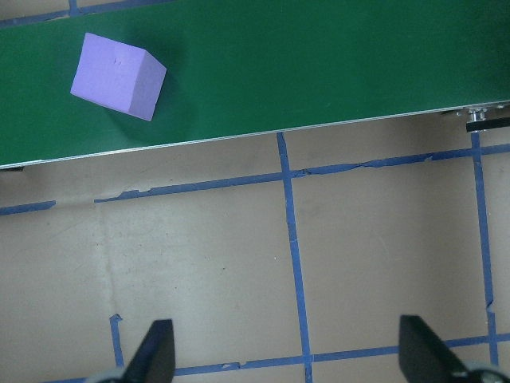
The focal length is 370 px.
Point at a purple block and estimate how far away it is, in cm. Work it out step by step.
Location: (118, 75)
Endpoints: (108, 108), (128, 44)
Size in pixels = √((128 − 108)² + (108 − 44)²) = 67 px
Real size ≈ 6.3 cm
Distance from the camera = focal length × real size / size in pixels = 370 × 6.3 / 67 = 34.8 cm
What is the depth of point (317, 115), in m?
0.396
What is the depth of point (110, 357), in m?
0.497
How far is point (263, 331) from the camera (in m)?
0.488
